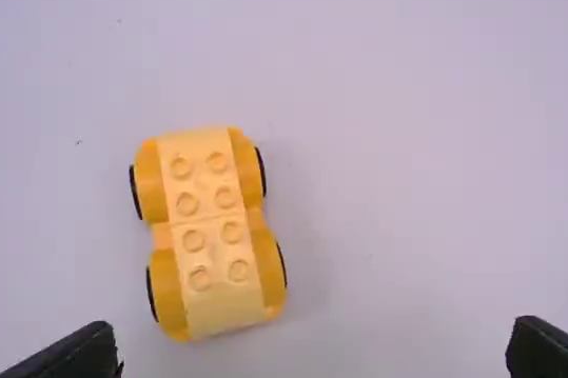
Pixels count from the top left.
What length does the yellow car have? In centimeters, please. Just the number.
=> 8.9
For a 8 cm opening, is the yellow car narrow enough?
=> yes
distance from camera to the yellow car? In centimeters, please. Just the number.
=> 17.0
